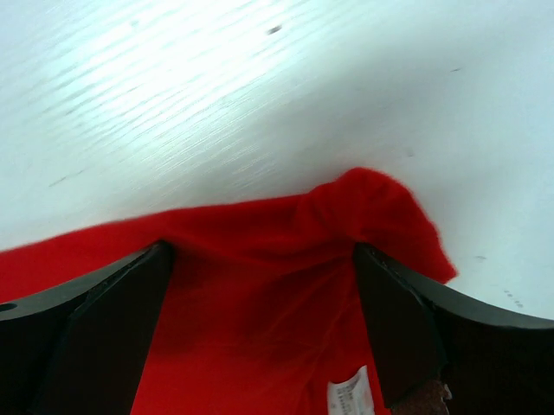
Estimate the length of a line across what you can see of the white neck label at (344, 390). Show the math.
Physical span ~ 2.3 cm
Endpoints: (327, 390), (370, 390)
Span in the image = 370 - 327 = 43 px
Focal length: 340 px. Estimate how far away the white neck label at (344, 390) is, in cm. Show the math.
Distance from the camera = focal length * physical span / span in the image = 340 * 2.3 / 43 = 18.2 cm
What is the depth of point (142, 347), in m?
0.120
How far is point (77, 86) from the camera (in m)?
0.128
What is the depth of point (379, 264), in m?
0.118
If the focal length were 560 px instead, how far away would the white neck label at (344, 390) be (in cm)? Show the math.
Distance from the camera = focal length * physical span / span in the image = 560 * 2.3 / 43 = 30.0 cm
